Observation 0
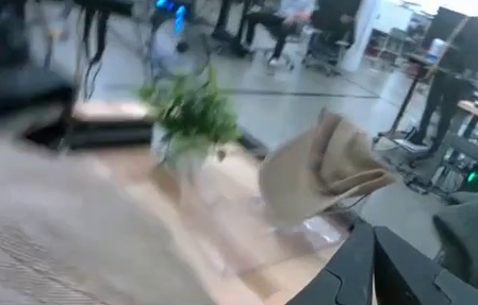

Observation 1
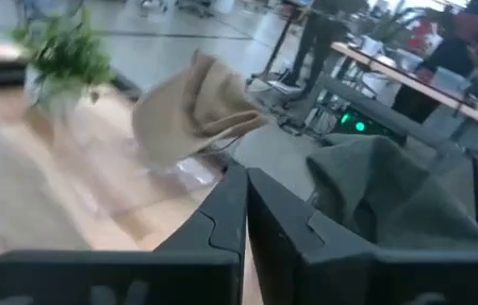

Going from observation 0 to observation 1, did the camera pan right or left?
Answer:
right
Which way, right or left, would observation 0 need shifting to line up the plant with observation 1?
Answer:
left
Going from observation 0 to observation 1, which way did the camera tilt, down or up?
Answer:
down
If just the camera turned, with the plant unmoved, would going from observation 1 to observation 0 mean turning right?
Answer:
no
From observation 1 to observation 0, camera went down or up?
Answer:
up
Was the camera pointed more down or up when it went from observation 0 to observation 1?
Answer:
down
